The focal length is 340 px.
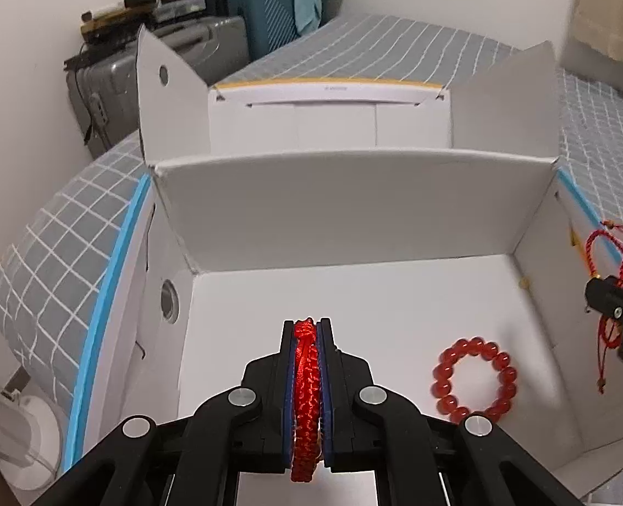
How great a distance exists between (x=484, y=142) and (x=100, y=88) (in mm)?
699

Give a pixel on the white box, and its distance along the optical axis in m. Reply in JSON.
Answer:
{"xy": [352, 199], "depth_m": 0.252}

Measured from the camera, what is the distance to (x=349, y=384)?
0.084m

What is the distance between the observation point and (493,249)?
0.308 m

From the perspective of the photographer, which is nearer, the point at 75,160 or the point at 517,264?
the point at 517,264

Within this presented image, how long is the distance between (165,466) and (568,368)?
30.5cm

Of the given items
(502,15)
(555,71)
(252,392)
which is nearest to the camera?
(252,392)

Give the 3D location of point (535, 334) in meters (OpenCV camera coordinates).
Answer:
(0.206, 0.074, 0.255)

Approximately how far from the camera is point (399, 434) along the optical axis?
6.3 centimetres

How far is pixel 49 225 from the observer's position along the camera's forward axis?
1.131 ft

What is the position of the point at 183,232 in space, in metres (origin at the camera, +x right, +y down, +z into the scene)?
(-0.104, -0.017, 0.261)

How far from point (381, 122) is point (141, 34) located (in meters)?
0.328

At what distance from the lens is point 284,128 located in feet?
1.401

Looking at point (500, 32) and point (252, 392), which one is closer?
point (252, 392)

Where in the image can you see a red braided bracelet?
(306,403)

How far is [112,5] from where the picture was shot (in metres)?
0.556

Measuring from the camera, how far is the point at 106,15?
54.5 cm

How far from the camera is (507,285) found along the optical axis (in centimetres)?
29.0

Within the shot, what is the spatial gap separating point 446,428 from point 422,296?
226mm
